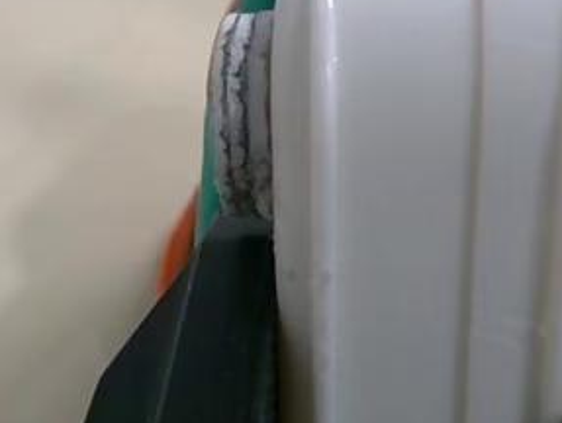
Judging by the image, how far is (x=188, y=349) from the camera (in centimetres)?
6.4

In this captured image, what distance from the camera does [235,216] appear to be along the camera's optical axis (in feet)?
0.261

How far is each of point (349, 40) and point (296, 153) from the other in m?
0.010

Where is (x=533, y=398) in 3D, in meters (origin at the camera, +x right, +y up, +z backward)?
(0.021, -0.015, -0.063)

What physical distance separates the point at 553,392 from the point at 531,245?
13 mm

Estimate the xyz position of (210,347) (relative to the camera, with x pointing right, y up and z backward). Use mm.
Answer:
(-6, -11, -64)

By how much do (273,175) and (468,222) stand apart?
17 millimetres

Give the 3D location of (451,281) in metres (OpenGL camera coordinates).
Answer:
(0.014, -0.006, -0.062)

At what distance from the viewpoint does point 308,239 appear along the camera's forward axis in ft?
0.207

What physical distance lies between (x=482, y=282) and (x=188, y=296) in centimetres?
2.6

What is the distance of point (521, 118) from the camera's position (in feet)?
0.199

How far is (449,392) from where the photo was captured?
63mm

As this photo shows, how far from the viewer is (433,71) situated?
0.061 m

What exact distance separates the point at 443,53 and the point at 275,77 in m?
0.014

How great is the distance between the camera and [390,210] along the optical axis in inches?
2.44

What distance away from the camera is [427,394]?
0.208 ft

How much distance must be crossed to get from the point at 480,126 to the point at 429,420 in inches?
0.96

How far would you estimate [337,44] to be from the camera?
0.062m
